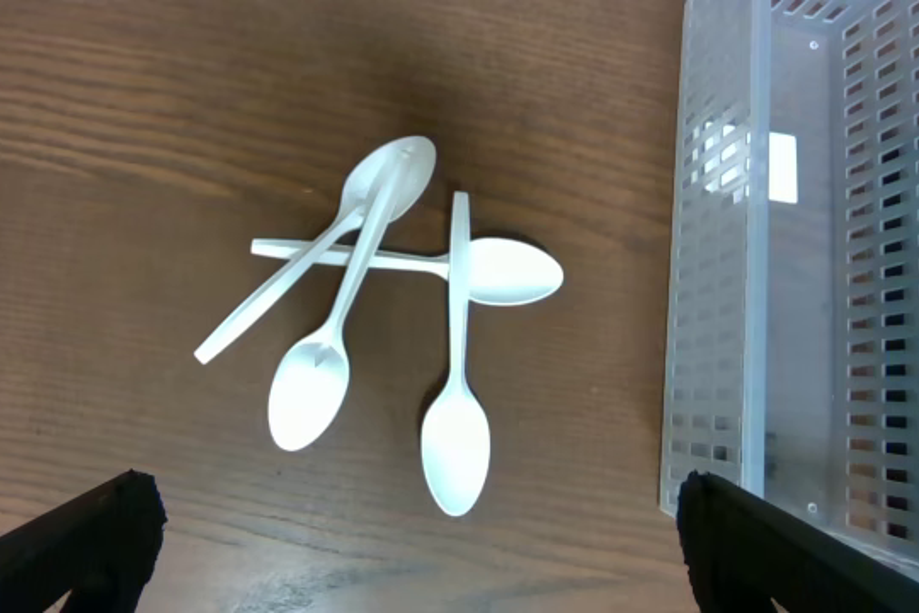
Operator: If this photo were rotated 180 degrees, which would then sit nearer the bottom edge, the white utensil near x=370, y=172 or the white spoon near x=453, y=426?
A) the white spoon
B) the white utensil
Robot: B
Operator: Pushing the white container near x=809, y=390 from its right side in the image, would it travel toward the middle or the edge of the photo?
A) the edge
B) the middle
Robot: B
